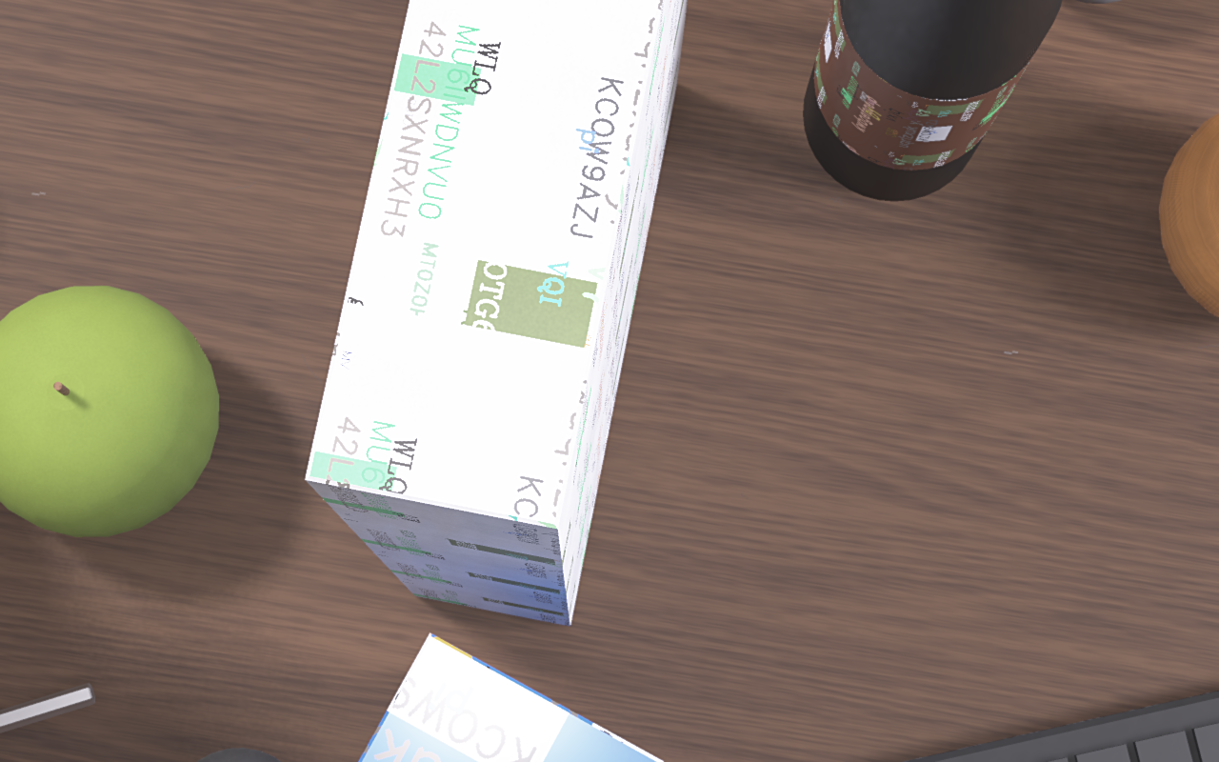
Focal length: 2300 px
**Is the box @ x=496, y=292 further back in the scene than pixel x=464, y=546? Write 1 for yes and 0 for no.**
0

**From where this photo was taken, how far away is pixel x=131, y=370 (centimeters)? Leave out the unit.**
68.3

**What distance separates pixel x=151, y=330 from the camera (centimeters)? Leave out the unit.**
69.4

**what is distance between pixel x=1216, y=132 and the box @ x=496, y=292
In centimeters, please. Leave out the unit.**
33.4

**Work out how far pixel x=58, y=459 is from the camera's viewpoint. In centimeters, please. Leave out the unit.**
67.8

